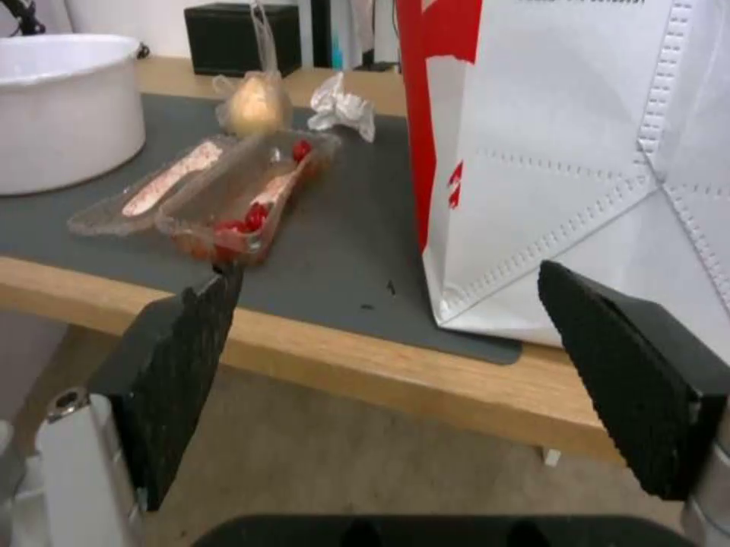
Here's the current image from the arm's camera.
Relative to the camera, the tray at column 205, row 197 sits at a depth of 0.348 metres.
The point at column 295, row 112 has a depth from the camera of 0.605 metres.
Of the two, the point at column 679, row 143 and the point at column 163, row 192, the one nearest the camera is the point at column 679, row 143.
Along the camera's viewing axis, the point at column 398, row 390 is 0.241 metres out.
